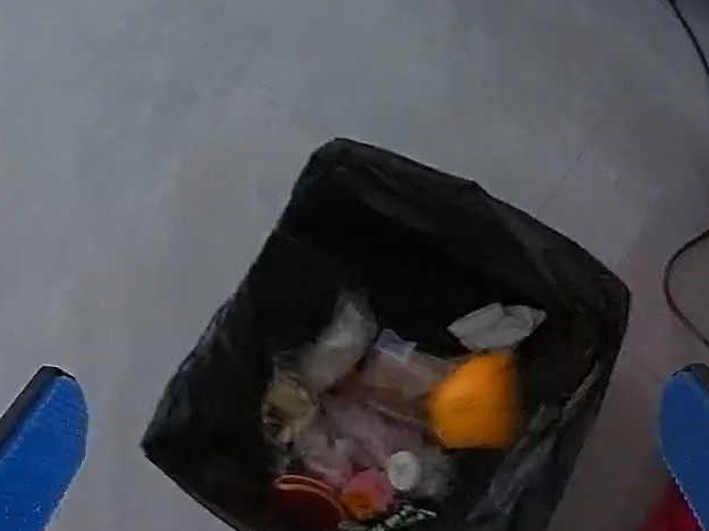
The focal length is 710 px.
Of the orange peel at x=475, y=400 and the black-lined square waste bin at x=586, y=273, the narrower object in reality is the orange peel.
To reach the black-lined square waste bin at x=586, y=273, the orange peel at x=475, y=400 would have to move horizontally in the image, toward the right.
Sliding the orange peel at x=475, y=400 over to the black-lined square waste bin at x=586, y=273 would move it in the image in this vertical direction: up.
